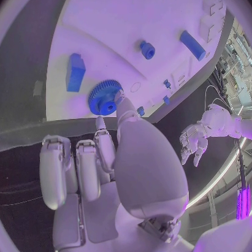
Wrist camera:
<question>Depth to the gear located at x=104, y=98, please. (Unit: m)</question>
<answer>The camera is 0.113 m from the gear located at x=104, y=98.</answer>
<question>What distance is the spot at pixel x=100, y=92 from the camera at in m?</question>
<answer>0.107 m or so.</answer>
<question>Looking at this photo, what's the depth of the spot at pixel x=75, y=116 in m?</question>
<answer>Around 0.136 m.</answer>
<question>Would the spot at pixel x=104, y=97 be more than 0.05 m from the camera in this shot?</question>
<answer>Yes.</answer>
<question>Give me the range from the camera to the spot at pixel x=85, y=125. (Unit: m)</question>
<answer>The camera is 0.187 m from the spot at pixel x=85, y=125.</answer>
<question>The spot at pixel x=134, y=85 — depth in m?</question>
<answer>Looks like 0.152 m.</answer>
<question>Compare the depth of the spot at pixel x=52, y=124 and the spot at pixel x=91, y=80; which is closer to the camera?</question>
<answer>The spot at pixel x=91, y=80, I think.</answer>
